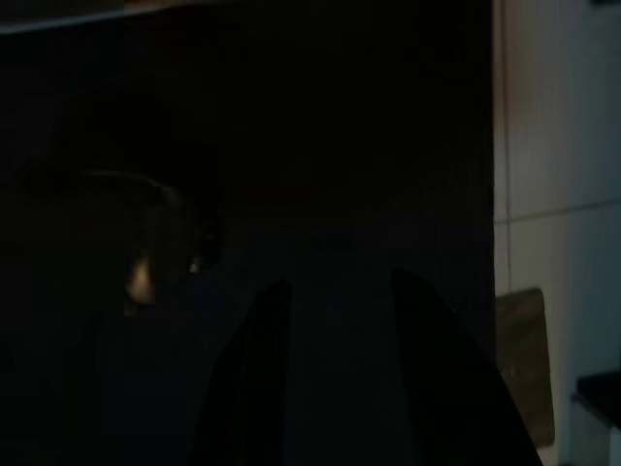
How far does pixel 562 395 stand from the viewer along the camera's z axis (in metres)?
0.688
